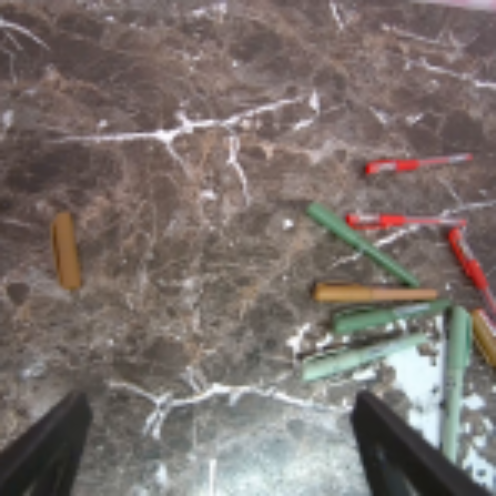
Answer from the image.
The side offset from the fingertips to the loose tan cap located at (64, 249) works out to 11.8 centimeters left.
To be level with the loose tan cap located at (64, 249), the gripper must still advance 13.6 centimeters.
